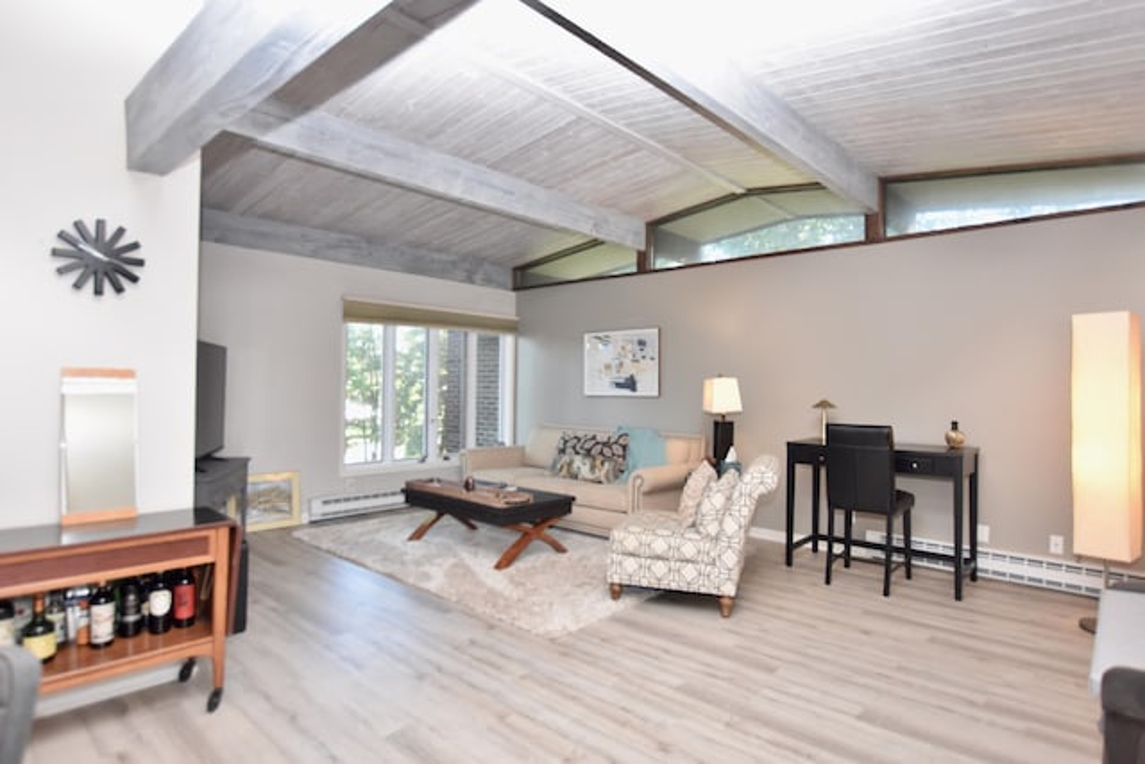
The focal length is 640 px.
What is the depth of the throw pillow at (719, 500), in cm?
337.5
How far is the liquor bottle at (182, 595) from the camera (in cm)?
246.7
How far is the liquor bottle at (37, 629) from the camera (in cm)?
215.6
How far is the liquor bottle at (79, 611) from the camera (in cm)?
229.7
